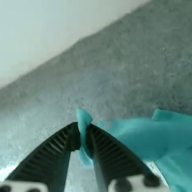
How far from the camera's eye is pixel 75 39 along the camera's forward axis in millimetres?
390

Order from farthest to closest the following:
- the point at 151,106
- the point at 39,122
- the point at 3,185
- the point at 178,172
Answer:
1. the point at 39,122
2. the point at 151,106
3. the point at 178,172
4. the point at 3,185

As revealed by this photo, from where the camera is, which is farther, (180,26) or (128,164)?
(180,26)

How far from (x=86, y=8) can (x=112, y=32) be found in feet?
0.222

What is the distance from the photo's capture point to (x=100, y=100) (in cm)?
31.4

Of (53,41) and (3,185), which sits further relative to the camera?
(53,41)

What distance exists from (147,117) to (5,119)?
317 millimetres

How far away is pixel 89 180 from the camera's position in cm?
27.4

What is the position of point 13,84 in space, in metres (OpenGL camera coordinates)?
(-0.204, 0.029, -0.444)

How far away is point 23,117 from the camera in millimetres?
386

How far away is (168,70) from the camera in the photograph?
10.95 inches

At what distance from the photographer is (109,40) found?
1.164ft

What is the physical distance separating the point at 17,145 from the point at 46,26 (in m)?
0.244

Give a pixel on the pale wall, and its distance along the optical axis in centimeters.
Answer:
(24,36), 35.9 centimeters

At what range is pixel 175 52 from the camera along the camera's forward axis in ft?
0.934

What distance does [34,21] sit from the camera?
0.337 meters

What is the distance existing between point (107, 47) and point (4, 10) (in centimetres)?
18.9

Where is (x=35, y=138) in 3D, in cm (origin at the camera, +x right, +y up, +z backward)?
(-11.7, -8.2, -35.0)
